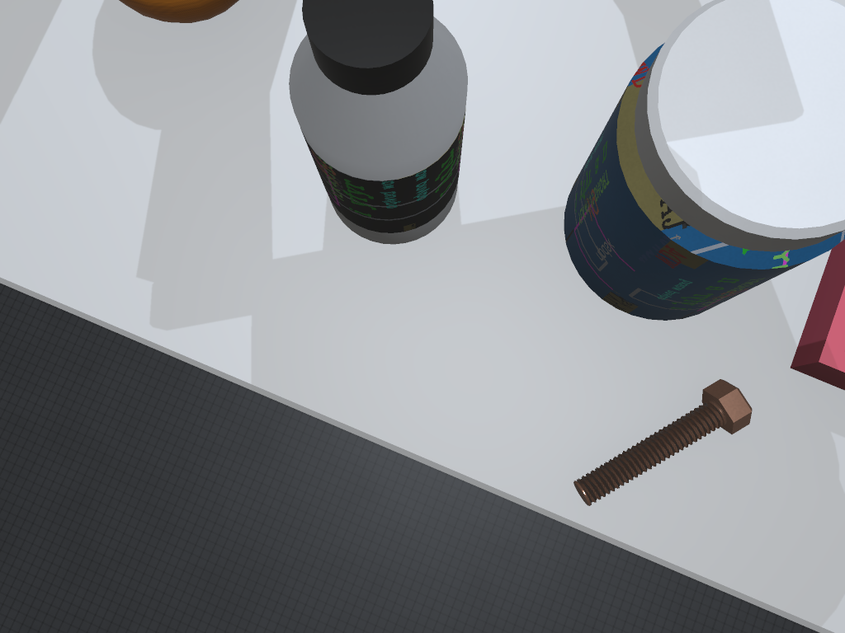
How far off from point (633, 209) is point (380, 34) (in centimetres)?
7.9

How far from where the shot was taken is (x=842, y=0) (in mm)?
290

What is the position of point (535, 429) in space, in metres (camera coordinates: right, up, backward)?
(0.040, -0.040, -0.263)

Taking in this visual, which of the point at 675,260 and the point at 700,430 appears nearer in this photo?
the point at 675,260

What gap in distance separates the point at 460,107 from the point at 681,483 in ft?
0.502

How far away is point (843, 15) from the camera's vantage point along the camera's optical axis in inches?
6.95

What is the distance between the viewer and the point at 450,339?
0.269 metres

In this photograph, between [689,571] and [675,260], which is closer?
[675,260]

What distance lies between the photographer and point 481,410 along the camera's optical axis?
26.4cm

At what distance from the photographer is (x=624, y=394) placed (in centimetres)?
26.5

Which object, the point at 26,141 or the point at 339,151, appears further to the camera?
the point at 26,141

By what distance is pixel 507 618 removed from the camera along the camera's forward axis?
914mm

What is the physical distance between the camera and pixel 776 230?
168 millimetres

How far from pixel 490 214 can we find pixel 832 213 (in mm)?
129

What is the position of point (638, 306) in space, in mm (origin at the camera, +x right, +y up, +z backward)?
(73, 4, -250)

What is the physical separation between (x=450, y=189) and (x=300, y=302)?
69mm

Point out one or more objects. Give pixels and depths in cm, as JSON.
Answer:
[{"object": "bolt", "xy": [669, 440], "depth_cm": 25.1}]

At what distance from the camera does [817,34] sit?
17.6 cm
